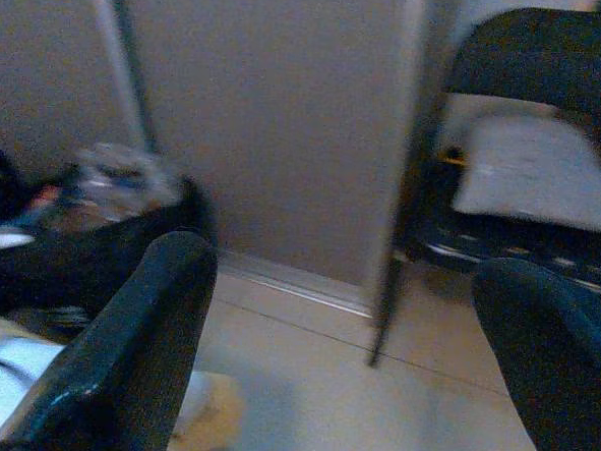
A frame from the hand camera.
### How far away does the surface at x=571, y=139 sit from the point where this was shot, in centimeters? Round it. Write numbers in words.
seventy-nine centimetres

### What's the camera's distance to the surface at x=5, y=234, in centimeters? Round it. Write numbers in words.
eighty-seven centimetres

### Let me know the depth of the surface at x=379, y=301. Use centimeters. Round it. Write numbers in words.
ninety-five centimetres

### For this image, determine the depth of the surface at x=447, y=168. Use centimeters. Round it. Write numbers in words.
ninety centimetres

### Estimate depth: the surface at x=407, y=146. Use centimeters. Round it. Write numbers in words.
seventy-six centimetres

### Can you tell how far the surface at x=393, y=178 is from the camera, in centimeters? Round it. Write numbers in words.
eighty centimetres

